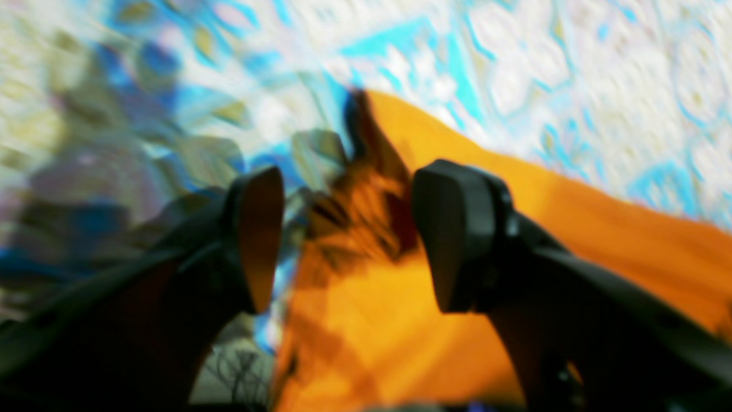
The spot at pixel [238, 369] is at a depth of 7.1 in.
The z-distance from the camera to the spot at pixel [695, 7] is 11.9 in.
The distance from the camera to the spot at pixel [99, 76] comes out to 6.2 in.
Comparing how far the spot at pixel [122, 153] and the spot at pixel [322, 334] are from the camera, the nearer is the spot at pixel [122, 153].
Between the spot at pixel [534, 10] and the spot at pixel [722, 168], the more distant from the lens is the spot at pixel [722, 168].
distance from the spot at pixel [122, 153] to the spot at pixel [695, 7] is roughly 17.9 in
